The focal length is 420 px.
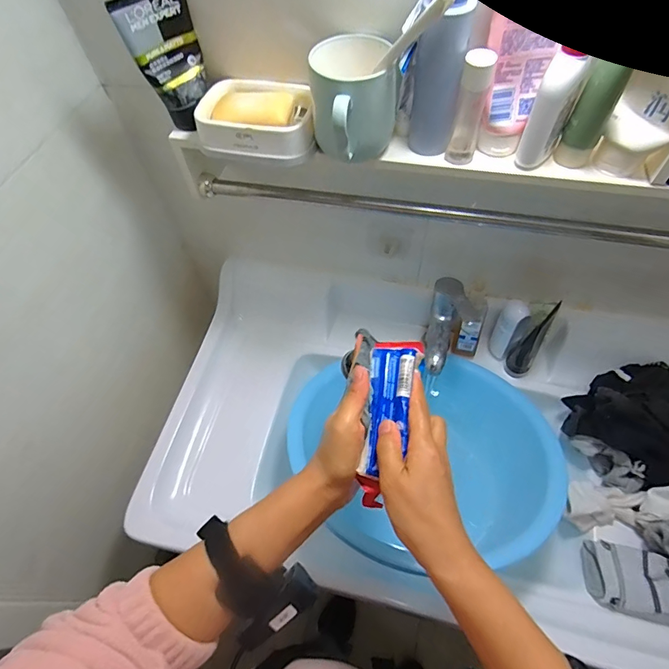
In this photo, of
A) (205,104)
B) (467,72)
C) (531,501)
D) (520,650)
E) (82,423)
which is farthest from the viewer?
(82,423)

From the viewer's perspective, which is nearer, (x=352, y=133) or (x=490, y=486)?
(x=352, y=133)

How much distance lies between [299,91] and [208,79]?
0.338ft

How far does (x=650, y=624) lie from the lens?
20.71 inches

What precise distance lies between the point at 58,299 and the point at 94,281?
6.3 centimetres

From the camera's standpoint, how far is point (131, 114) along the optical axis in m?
0.613

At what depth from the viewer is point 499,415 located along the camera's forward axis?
0.645 m

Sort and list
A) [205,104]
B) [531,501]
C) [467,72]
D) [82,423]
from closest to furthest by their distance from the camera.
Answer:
[467,72] < [205,104] < [531,501] < [82,423]

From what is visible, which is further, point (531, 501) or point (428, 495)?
point (531, 501)

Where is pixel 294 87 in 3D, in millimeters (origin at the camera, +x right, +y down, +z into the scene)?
(-44, -270, 463)

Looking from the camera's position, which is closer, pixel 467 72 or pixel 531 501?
pixel 467 72

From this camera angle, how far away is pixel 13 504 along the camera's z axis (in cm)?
54.7

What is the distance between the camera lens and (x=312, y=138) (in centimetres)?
43.7

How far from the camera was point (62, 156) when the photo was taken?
1.656 ft

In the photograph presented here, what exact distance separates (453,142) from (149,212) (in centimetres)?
47.2

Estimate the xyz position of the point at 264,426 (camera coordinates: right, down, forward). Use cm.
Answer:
(-11.7, 15.4, 70.7)

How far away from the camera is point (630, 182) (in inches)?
15.92

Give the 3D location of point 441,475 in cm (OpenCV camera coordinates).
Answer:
(8.3, 10.9, 32.8)

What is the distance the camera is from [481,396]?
26.40 inches

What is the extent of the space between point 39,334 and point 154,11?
38.1 cm

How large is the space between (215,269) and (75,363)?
29.0 cm

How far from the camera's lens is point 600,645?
0.505 metres

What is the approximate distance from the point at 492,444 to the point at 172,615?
49.3cm
